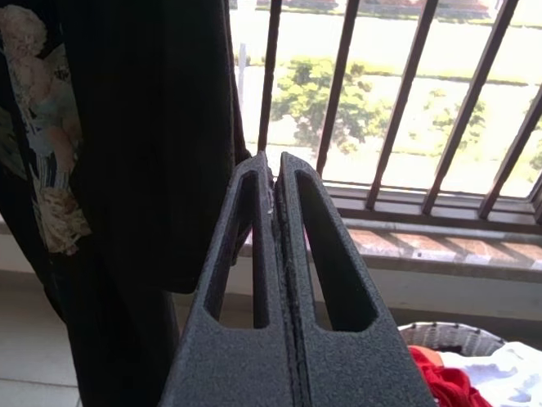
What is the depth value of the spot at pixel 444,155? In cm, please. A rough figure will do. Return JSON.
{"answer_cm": 112}
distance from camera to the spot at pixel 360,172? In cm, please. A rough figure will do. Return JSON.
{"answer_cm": 121}
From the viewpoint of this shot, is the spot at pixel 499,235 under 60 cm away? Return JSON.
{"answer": false}
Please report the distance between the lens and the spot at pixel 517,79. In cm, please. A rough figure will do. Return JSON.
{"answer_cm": 103}
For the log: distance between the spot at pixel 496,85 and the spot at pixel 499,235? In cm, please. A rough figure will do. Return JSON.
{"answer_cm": 38}
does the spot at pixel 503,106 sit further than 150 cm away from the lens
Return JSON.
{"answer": false}
